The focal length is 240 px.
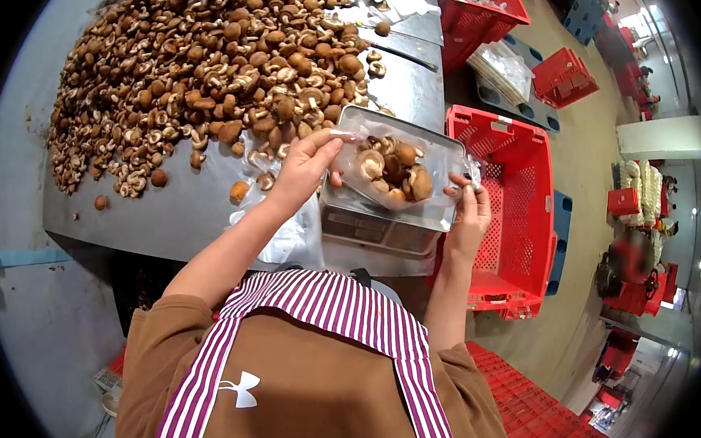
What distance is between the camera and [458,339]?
14.37 inches

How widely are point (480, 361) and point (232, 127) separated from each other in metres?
1.910

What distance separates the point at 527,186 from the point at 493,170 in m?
0.201

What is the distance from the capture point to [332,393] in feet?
0.589

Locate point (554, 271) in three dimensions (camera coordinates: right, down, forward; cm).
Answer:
(215.2, 55.0, 185.2)

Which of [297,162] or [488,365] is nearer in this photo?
[297,162]

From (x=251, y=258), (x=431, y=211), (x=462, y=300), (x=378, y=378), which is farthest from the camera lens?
(x=431, y=211)

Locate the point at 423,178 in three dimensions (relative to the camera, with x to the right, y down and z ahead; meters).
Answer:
(0.145, -0.081, 0.465)

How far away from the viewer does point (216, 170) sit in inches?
22.99

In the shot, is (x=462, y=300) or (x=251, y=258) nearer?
(x=251, y=258)

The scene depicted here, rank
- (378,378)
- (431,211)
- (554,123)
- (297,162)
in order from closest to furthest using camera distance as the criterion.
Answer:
(378,378) < (297,162) < (431,211) < (554,123)

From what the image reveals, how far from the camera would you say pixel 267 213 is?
300 mm

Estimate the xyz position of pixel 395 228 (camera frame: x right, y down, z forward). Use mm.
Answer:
(112, 23, 600)

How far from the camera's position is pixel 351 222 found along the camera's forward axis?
23.27 inches

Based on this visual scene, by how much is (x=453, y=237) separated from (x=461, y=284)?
0.264 ft

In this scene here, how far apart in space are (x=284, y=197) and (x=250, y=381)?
21.5 cm

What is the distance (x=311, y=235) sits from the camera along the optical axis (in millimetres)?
596

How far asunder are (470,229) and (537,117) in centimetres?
215.4

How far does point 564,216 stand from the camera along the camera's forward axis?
68.05 inches

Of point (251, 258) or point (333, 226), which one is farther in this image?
point (333, 226)

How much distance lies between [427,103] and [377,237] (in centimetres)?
44.5

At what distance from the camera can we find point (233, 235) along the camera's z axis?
301mm

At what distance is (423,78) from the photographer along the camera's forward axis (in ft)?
2.174
